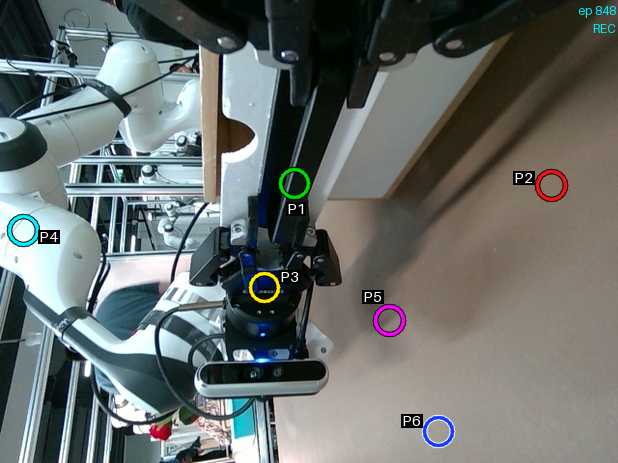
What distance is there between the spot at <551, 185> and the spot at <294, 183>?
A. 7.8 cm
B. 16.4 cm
B. 16.4 cm
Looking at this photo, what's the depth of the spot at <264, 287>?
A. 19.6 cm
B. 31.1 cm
B. 31.1 cm
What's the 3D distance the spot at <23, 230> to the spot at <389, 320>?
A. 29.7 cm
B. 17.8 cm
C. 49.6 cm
C. 49.6 cm
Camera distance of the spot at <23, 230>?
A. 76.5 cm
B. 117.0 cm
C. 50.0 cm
C. 50.0 cm
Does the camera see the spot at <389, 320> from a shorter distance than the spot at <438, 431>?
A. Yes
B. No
B. No
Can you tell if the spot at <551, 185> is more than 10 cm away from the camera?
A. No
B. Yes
B. Yes
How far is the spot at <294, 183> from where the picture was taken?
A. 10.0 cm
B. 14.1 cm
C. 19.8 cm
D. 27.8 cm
C. 19.8 cm
